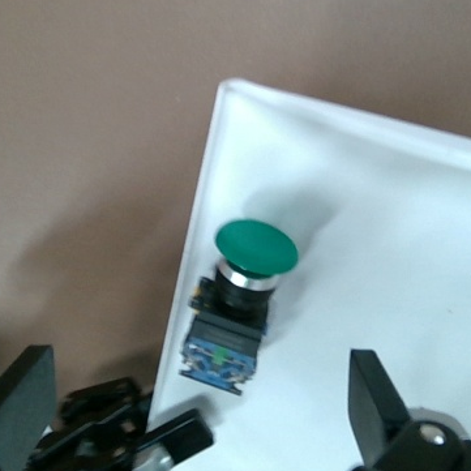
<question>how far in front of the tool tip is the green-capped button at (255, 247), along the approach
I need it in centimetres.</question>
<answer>7.7 cm</answer>
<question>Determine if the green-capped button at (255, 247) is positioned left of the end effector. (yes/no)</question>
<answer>no</answer>
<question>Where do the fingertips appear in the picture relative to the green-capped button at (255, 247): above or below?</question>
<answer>below</answer>
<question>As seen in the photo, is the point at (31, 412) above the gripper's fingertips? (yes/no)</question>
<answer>no</answer>
